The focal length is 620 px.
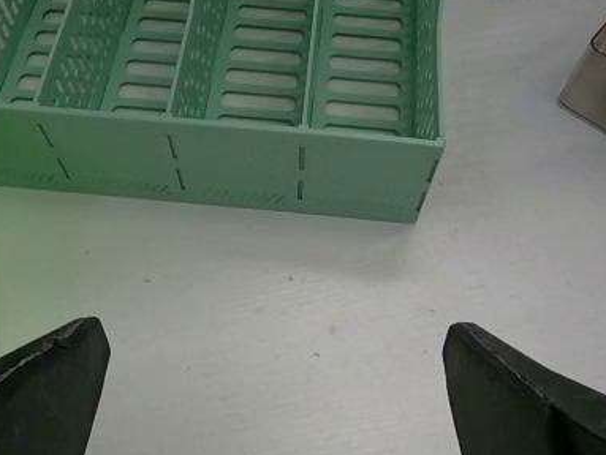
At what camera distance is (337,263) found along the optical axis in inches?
16.57

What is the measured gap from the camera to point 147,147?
1.275 ft

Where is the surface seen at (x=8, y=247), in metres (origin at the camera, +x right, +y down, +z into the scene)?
(-0.201, 0.014, 0.419)

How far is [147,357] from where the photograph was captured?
384mm

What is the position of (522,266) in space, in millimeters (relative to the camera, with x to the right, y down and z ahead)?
(150, 27, 424)

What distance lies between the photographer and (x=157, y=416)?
1.200ft

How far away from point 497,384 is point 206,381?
0.958ft

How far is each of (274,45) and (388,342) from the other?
10.31 inches

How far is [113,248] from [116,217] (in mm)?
25

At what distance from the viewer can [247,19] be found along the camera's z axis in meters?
0.524

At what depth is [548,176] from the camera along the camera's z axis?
0.461 m

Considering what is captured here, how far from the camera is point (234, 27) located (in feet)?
1.706

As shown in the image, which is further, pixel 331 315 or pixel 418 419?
pixel 331 315

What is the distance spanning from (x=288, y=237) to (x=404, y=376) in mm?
122

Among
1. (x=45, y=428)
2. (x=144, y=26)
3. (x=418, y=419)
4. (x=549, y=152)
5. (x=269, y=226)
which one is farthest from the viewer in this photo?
(x=144, y=26)

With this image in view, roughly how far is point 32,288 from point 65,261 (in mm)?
27

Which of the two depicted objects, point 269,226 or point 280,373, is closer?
point 280,373

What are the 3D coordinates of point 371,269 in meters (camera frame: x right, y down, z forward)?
(0.046, 0.029, 0.419)

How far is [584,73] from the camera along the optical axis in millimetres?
465

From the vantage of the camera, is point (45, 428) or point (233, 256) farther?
point (233, 256)

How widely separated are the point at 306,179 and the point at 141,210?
0.398ft

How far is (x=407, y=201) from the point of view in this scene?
41.3cm

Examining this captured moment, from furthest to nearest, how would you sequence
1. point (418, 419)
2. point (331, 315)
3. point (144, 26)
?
point (144, 26)
point (331, 315)
point (418, 419)
